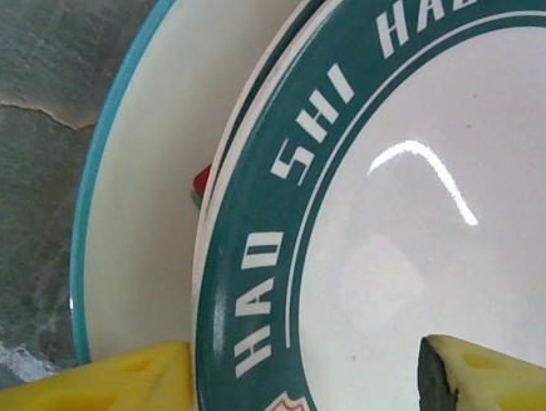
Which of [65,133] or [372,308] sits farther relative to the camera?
[372,308]

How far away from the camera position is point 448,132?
0.125 metres

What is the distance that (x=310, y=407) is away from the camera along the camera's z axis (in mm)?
124

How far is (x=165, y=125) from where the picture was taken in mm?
111

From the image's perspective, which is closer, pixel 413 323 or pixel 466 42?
pixel 466 42

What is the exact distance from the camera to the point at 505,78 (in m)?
0.126

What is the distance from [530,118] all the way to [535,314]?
0.203 feet

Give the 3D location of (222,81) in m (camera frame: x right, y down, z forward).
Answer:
(-0.011, -0.029, 0.113)

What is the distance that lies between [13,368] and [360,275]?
3.30 inches

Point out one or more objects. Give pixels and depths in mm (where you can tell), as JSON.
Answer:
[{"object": "wider teal-edged plate", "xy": [148, 167]}, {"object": "dark-rimmed plate", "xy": [468, 194], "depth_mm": 133}]

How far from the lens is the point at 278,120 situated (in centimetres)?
8.9

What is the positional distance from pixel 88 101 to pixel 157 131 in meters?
0.016

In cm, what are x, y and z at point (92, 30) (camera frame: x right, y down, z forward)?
(-3.8, -3.7, 10.3)

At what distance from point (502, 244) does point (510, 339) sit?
31mm

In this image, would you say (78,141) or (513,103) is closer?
(78,141)

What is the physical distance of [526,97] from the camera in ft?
0.431

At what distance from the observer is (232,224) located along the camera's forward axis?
0.294ft

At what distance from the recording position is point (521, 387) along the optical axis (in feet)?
0.230
